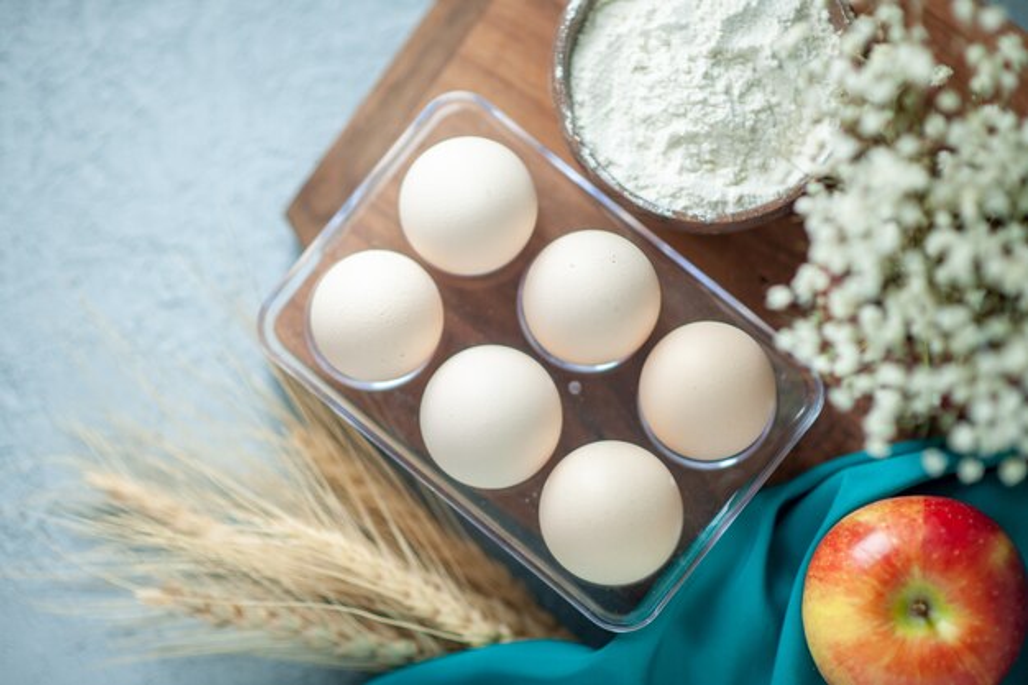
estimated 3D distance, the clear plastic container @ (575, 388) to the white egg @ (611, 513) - 2 inches
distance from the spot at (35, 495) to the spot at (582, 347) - 8 inches
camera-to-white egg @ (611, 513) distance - 19 inches
